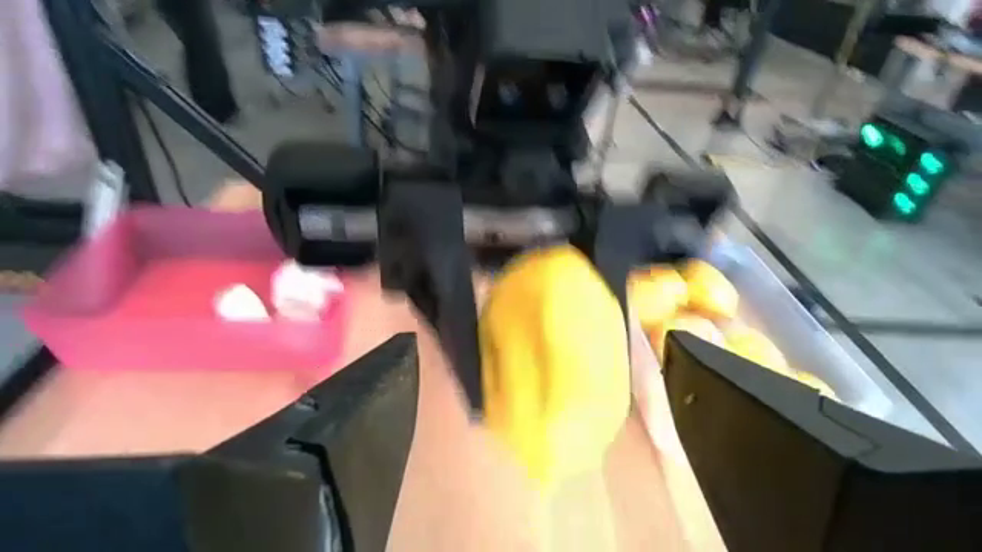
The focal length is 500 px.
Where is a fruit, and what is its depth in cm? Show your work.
Location: (550, 324)
Edges: (549, 249), (561, 479)
Size in the image = √((561 − 549)² + (479 − 249)²) = 230 px
True size ≈ 6.4 cm
Distance from the camera = focal length × true size ÷ size in the image = 500 × 6.4 ÷ 230 = 13.9 cm
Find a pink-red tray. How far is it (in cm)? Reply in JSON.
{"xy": [117, 270], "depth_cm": 50.4}
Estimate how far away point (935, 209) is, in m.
3.159
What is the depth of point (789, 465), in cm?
6.6
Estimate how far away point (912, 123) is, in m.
2.927
